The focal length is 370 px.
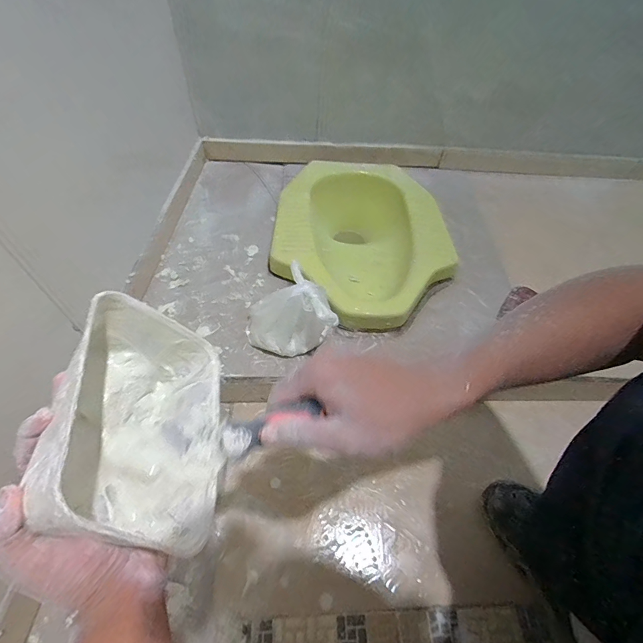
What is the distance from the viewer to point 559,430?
0.66 meters

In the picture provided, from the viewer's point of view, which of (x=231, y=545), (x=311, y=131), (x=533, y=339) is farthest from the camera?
(x=311, y=131)

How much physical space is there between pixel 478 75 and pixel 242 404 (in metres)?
0.84

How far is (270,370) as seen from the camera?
62.5cm

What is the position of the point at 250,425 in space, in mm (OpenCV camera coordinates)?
(-57, 82, 296)

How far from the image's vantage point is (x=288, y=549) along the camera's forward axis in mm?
554

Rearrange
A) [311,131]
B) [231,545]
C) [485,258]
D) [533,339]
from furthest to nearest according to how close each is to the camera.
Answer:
[311,131] > [485,258] > [231,545] > [533,339]

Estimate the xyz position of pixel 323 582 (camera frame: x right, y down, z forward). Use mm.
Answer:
(3, 374, 536)

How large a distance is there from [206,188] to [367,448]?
81.2 centimetres

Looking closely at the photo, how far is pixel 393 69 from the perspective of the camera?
0.85 metres

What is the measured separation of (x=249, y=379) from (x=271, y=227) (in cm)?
36.0

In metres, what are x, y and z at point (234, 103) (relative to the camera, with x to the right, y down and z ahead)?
(-0.206, -0.519, 0.890)

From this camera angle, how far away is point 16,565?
0.729 ft

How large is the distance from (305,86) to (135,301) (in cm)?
76.0

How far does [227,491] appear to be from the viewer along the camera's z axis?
581 mm

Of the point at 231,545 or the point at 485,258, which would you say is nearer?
the point at 231,545

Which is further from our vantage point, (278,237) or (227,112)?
(227,112)

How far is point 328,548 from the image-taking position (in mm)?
554

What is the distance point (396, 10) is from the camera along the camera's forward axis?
747 millimetres

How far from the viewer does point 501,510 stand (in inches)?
21.80

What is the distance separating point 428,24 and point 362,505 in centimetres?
86.7

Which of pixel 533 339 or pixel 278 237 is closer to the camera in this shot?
pixel 533 339

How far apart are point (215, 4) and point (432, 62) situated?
0.46 metres
